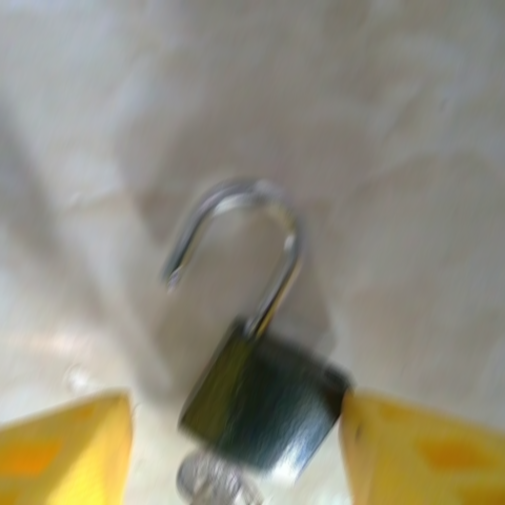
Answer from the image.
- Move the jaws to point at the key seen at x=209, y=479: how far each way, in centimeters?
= 0.7 left, 2.9 down
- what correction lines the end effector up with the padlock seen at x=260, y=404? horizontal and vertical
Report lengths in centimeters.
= 0.5 right, 0.5 up
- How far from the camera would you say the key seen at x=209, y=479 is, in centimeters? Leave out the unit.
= 11.0
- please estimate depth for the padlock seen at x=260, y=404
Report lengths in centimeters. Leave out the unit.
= 8.9
